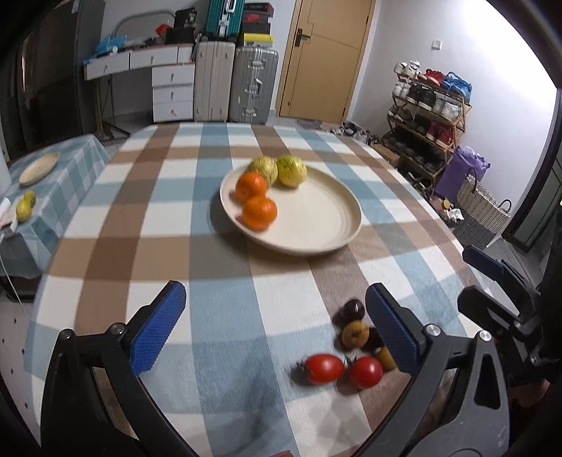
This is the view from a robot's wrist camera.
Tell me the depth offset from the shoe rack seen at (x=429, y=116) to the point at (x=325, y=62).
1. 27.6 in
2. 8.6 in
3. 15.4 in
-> 1
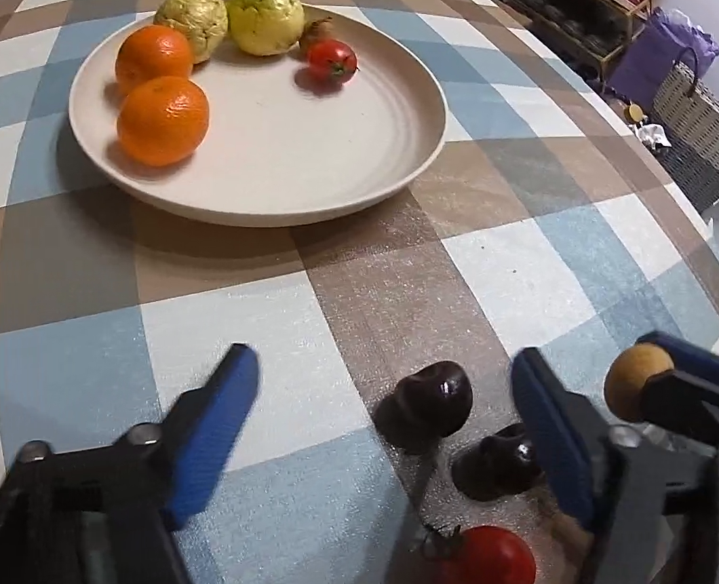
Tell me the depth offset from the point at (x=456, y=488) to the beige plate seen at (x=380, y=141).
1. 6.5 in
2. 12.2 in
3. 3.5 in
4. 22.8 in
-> 3
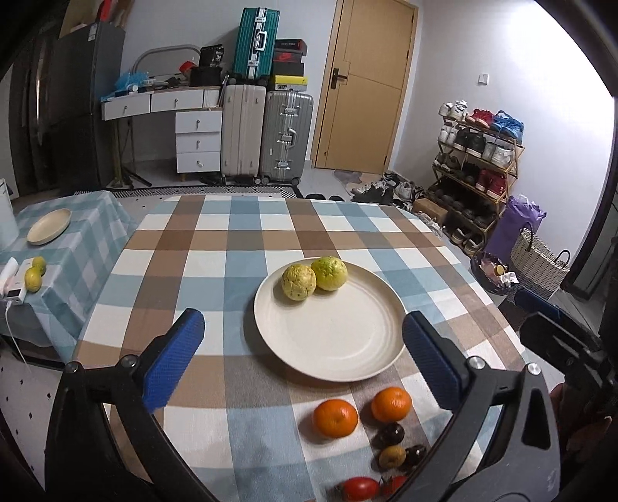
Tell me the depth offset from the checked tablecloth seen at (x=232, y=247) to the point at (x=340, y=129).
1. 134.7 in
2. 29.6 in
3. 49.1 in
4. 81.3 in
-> 4
